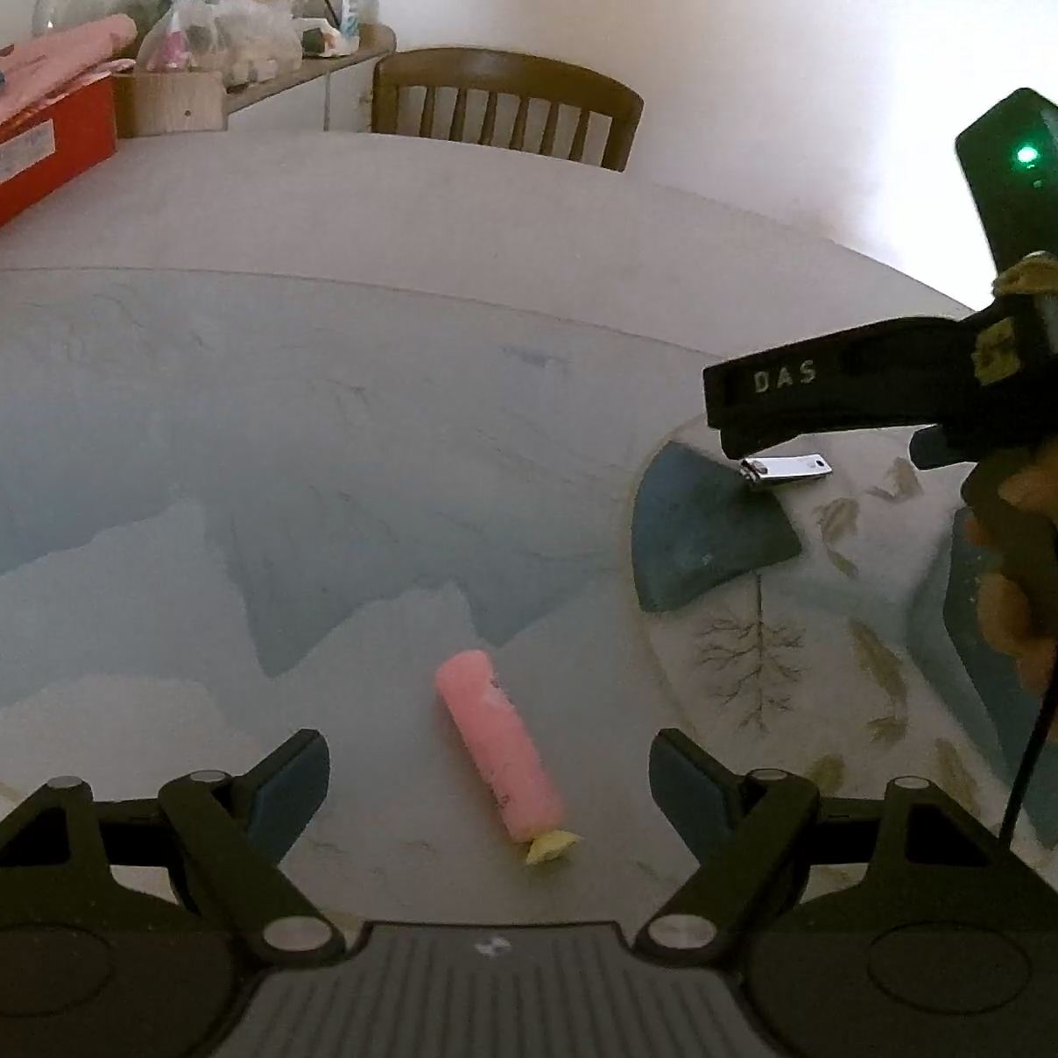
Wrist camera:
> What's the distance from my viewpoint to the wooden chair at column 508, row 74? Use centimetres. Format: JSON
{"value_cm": 84.3}
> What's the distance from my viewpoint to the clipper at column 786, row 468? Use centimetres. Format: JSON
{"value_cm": 25.9}
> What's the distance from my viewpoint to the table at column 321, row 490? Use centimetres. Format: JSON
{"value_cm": 22.7}
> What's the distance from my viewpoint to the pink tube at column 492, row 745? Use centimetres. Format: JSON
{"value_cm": 16.8}
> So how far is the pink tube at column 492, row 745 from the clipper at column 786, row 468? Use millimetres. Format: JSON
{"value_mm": 181}
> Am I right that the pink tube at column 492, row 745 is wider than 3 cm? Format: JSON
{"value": false}
